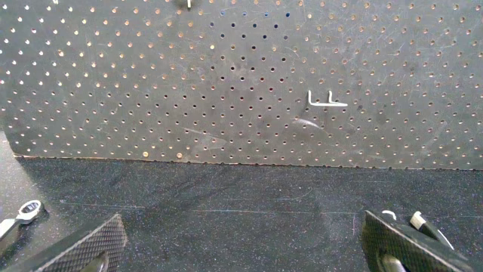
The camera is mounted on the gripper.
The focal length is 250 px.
How far am I from the wrench, measured at the fingertips?
A. 31.8 cm
B. 54.3 cm
A
In the approach direction, what's the distance between the fingertips and the small metal hook near 333,104?
A. 25.3 cm
B. 41.2 cm
C. 67.0 cm
D. 109.0 cm
A
On which side, left or right, of the fingers is the pegboard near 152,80?
A. left
B. right
A
Tell me the distance from the viewpoint to the pegboard.
A. 255.6 cm
B. 64.6 cm
C. 32.5 cm
D. 128.5 cm
C
Where is the small metal hook near 333,104 left-right relative to the gripper fingers, and how far?
A. left 11.5 cm
B. right 11.5 cm
B
